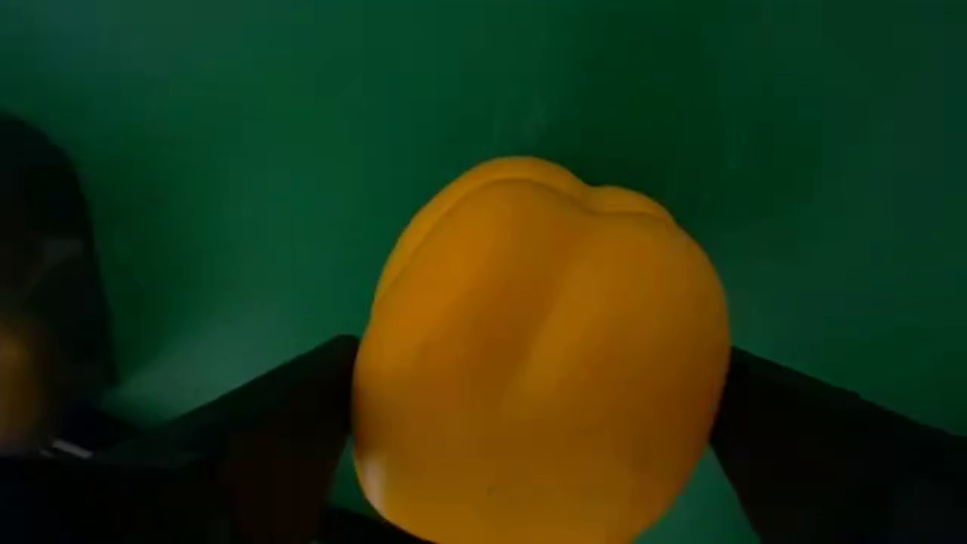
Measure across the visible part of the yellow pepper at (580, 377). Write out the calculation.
Physical size ≈ 6.6 cm
Endpoints: (370, 317), (713, 415)
Size in pixels = √((713 − 370)² + (415 − 317)²) = 357 px
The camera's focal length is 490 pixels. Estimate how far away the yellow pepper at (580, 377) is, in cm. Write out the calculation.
Depth = focal length × physical size ÷ size in pixels = 490 × 6.6 ÷ 357 = 9.1 cm
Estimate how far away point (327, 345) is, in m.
0.10
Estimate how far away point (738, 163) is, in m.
0.13
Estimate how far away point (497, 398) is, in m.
0.08
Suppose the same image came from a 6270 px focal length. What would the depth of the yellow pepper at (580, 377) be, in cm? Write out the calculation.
Depth = focal length × physical size ÷ size in pixels = 6270 × 6.6 ÷ 357 = 115.9 cm
